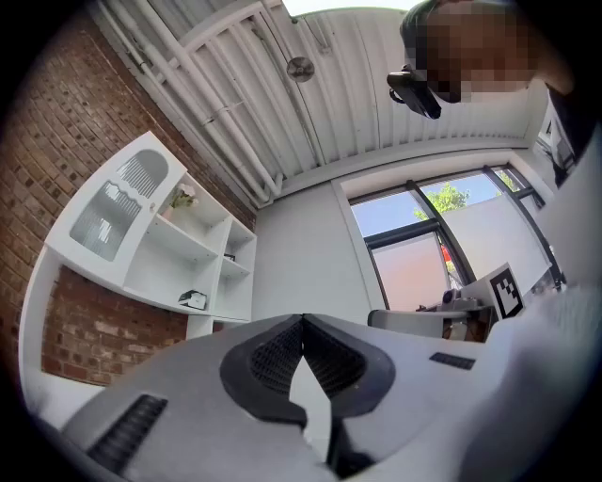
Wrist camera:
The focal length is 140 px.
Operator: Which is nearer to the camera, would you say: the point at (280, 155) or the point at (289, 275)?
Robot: point at (289, 275)
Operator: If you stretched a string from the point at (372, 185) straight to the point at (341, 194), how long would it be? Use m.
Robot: 0.58
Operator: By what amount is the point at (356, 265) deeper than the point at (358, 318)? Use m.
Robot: 0.21
